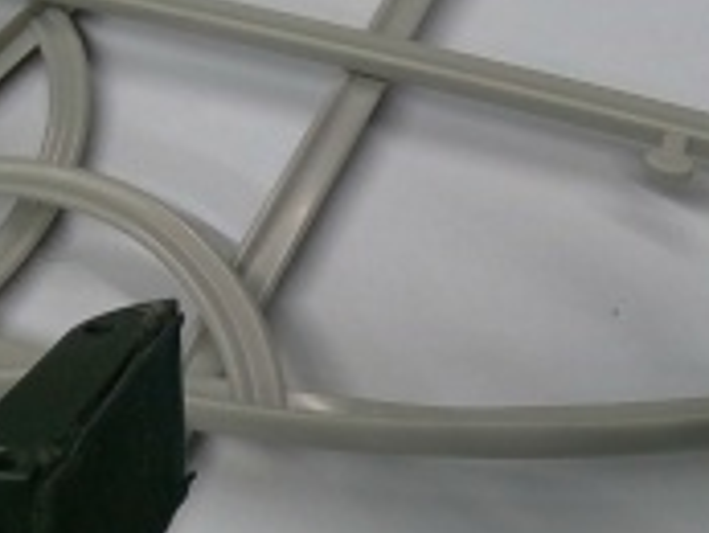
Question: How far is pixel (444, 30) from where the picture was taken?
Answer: 22.1 cm

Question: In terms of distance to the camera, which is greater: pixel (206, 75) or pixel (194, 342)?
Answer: pixel (206, 75)

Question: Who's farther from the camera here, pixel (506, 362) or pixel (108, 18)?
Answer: pixel (108, 18)

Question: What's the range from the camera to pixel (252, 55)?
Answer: 22.3 cm

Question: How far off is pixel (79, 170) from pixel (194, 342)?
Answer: 5.2 cm

